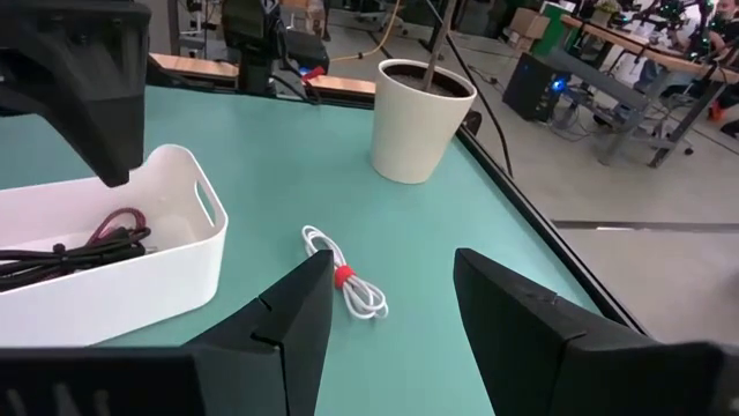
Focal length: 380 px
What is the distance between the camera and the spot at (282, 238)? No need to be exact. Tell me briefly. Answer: Looks like 0.4 meters.
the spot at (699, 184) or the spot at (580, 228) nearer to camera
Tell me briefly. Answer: Pretty sure it's the spot at (580, 228).
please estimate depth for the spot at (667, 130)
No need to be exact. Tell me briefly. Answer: Looks like 3.1 meters.
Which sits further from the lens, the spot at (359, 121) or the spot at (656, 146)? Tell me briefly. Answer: My answer is the spot at (656, 146).
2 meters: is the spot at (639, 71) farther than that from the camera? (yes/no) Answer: yes
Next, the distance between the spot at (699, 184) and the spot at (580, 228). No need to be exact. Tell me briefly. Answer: 1.7 meters
